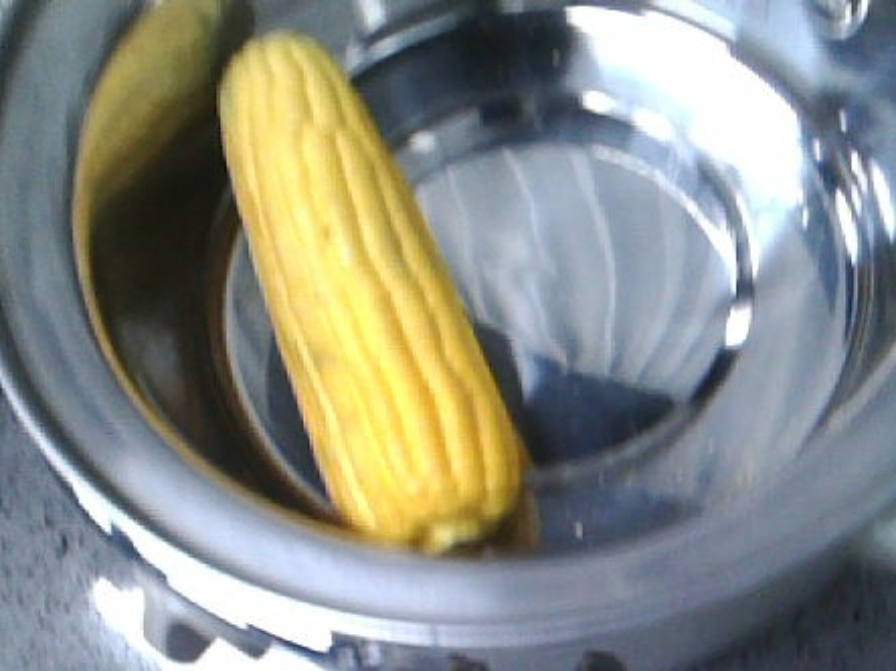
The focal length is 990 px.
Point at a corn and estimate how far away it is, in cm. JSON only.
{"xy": [417, 445], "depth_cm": 23.3}
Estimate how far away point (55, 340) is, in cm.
21.0
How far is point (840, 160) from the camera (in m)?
0.275
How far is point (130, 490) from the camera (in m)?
0.197
